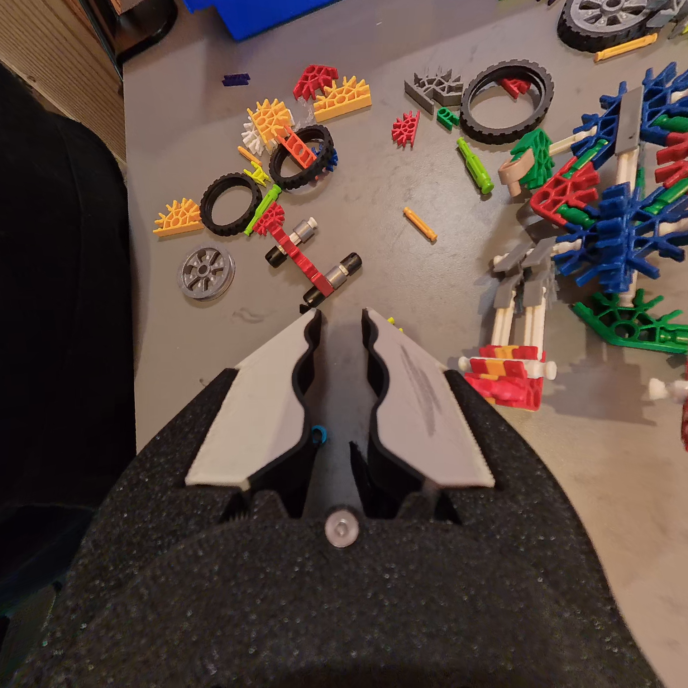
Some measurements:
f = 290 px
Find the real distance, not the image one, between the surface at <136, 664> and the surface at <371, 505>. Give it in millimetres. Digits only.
109
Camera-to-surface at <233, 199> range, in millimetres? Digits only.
200
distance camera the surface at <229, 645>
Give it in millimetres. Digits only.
39
